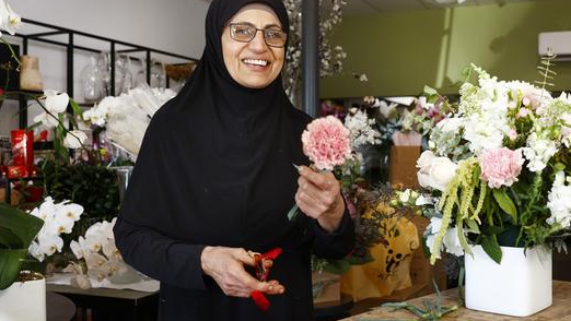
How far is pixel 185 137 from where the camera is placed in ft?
5.43

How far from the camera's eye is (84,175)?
11.7 ft

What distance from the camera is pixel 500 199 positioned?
1.35 m

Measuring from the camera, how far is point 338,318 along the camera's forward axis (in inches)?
95.5

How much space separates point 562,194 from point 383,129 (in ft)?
10.9

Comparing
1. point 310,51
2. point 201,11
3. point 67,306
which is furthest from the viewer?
point 201,11

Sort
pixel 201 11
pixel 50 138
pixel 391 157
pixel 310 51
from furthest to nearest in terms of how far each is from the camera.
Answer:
pixel 201 11 → pixel 50 138 → pixel 391 157 → pixel 310 51

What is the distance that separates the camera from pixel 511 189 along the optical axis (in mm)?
1379

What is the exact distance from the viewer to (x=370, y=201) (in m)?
2.59

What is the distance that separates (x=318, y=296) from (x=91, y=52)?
4.38 metres

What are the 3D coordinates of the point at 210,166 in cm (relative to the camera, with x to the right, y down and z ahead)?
(-18, 1, 164)

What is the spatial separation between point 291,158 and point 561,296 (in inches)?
28.0

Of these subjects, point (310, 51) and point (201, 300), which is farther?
point (310, 51)

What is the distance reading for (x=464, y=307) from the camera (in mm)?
1471

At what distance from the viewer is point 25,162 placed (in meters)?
2.59

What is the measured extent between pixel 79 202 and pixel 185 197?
2.03 meters

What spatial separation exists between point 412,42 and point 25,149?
21.6 ft

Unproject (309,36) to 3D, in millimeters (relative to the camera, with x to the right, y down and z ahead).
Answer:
(103, -542, 3014)

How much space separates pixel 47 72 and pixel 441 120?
15.8 feet

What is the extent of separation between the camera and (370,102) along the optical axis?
4.50m

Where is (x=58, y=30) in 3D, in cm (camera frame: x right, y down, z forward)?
(-180, -104, 550)
